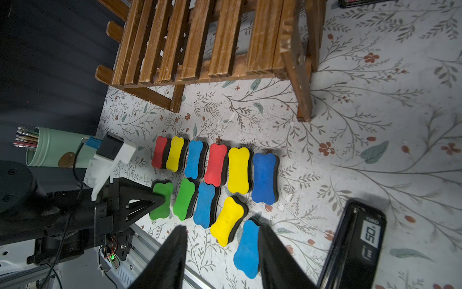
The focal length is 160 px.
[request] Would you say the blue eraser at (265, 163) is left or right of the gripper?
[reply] right
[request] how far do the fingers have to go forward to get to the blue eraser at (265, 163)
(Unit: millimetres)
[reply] 147
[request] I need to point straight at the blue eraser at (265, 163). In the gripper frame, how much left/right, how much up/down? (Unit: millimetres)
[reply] 62 right, 51 down
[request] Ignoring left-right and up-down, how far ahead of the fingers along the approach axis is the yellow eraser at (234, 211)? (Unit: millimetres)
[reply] 125
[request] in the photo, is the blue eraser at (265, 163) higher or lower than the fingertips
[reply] higher
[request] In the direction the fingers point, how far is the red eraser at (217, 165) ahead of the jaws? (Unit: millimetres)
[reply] 183
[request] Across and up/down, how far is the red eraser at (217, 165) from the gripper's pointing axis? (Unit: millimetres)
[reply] 14 left, 79 down
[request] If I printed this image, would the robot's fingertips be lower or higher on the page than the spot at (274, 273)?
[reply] higher
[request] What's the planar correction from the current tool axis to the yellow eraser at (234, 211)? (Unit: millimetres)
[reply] 16 right, 123 down
